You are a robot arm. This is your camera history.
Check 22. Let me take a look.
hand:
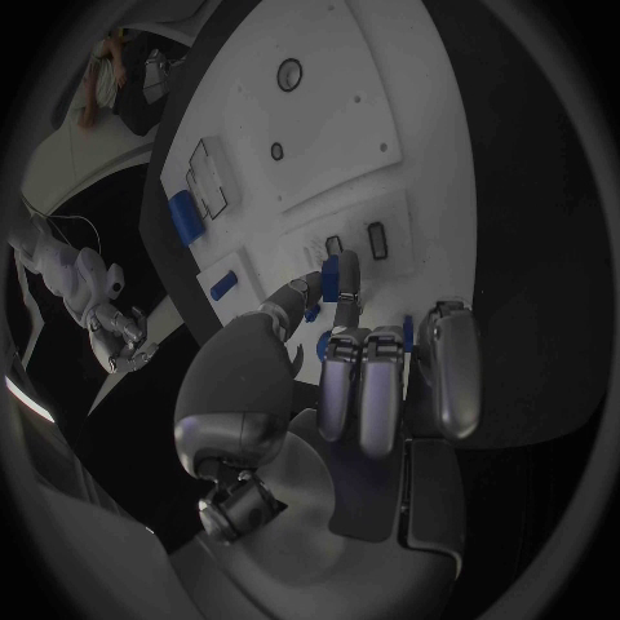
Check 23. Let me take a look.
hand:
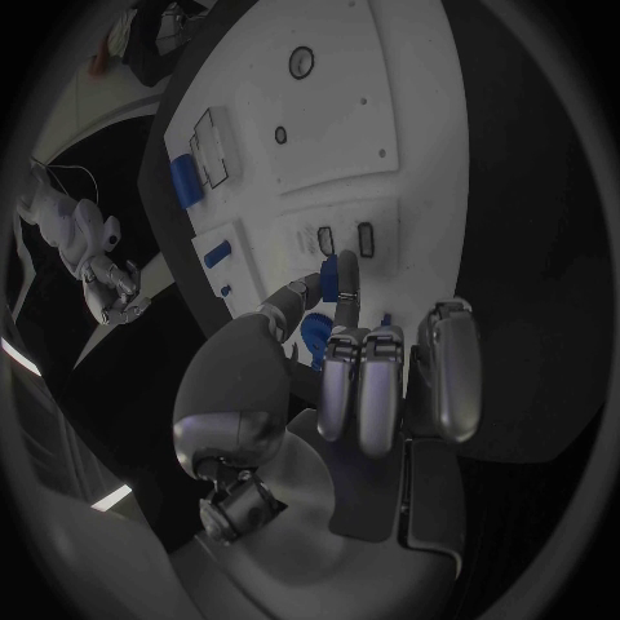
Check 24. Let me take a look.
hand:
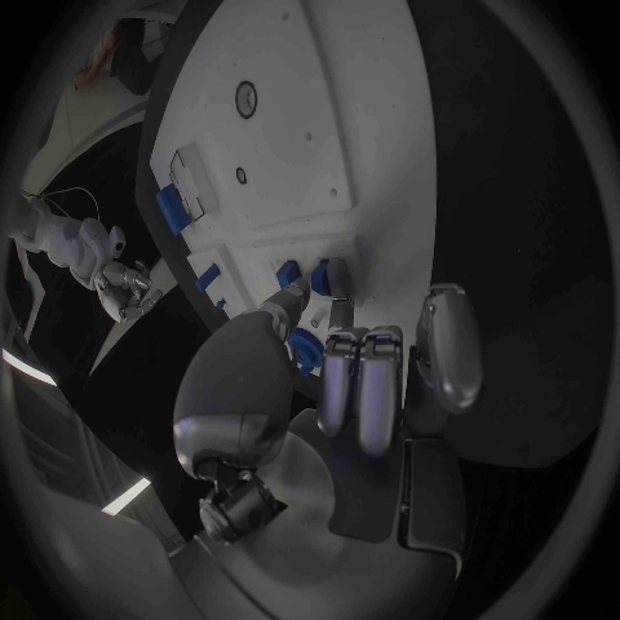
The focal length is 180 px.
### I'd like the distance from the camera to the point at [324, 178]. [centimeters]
Approx. 9.6 cm.

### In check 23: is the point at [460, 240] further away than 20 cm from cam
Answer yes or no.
No.

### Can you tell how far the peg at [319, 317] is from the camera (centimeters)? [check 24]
Approx. 18.1 cm.

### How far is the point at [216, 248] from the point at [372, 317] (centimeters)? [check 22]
Approx. 22.9 cm.

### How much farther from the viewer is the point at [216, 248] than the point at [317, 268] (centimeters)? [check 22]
Approx. 7.1 cm.

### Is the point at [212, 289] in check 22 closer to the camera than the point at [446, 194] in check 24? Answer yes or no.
No.

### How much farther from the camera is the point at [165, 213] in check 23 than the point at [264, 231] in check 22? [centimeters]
14.2 cm.

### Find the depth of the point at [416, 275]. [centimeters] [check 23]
Approx. 13.3 cm.

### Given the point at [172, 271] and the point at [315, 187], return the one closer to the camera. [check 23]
The point at [315, 187].

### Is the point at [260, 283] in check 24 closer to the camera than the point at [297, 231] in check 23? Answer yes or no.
No.

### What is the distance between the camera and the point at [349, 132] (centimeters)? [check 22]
Approx. 9.2 cm.

